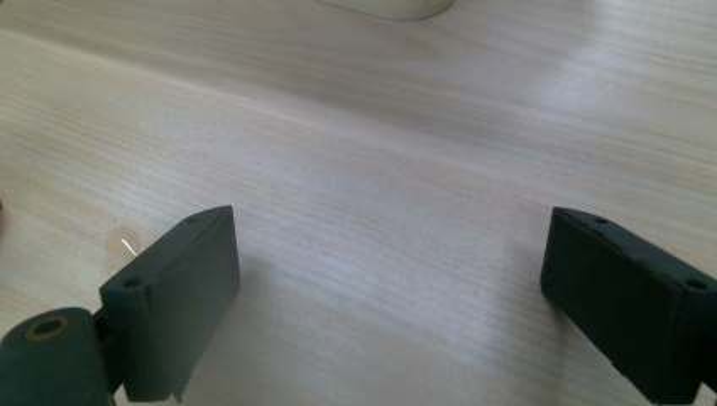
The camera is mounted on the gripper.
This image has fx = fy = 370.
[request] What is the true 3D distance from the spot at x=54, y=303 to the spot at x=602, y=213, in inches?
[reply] 6.9
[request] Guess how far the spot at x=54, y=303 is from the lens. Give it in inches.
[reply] 4.2
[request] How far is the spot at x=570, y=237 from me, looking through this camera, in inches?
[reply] 3.3
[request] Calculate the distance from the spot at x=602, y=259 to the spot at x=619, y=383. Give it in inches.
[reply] 2.0
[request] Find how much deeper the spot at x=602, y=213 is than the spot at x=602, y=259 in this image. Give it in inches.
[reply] 2.0
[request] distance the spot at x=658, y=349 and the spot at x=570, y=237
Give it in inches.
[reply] 1.1
